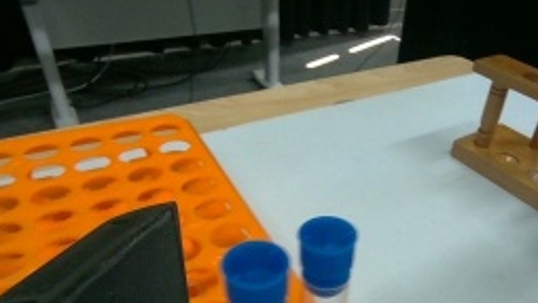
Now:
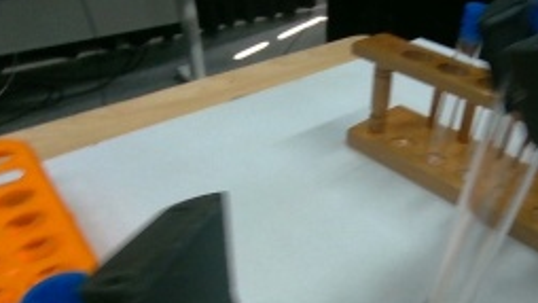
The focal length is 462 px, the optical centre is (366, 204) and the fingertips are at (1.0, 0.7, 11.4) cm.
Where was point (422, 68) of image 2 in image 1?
out of view
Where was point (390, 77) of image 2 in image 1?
[505, 95]
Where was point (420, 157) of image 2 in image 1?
[524, 174]
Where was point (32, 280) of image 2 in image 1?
[215, 234]
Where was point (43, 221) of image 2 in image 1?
[212, 187]
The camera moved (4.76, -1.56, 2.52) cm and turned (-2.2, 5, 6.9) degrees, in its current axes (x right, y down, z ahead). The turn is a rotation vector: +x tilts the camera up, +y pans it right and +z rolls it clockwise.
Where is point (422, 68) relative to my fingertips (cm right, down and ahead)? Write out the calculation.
In image 1: out of view, so can't triangulate
Depth ≈ 29.8 cm
Right of the camera = (x - centre x) × depth / focal length = (422 - 366) × 29.8 / 462 = 3.6 cm
Down from the camera = (y - centre y) × depth / focal length = (68 - 204) × 29.8 / 462 = -8.8 cm
Offset = (right, down, depth) - fingertips = (3.6, -8.8, 29.8) - (1.0, 0.7, 11.4) = (2.6, -9.5, 18.4) cm
Is that point where the fingertips would close? no
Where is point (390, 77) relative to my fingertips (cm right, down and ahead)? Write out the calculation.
In image 1: (505, 95)
Lens distortion: small
Without the rotation = (505, 95) rotated by (2.2, -5, -6.9) degrees = (448, 65)
Parallax in x = 448 - 390 = 58 px
Pixels from centre = 448 - 366 = 82 px
Depth = (focal length × move right - pixels from centre × move ahead) / parallax = (462 × 4.76 - 82 × 2.52) / 58 = (2199.12 - 206.64) / 58 = 1992.48 / 58 = 34.4 cm
Right of the camera = (x - centre x) × depth / focal length = (390 - 366) × 34.4 / 462 = 1.8 cm
Down from the camera = (y - centre y) × depth / focal length = (77 - 204) × 34.4 / 462 = -9.5 cm
Offset = (right, down, depth) - fingertips = (1.8, -9.5, 34.4) - (1.0, 0.7, 11.4) = (0.8, -10.2, 23.0) cm
Is that point where the fingertips would close? no
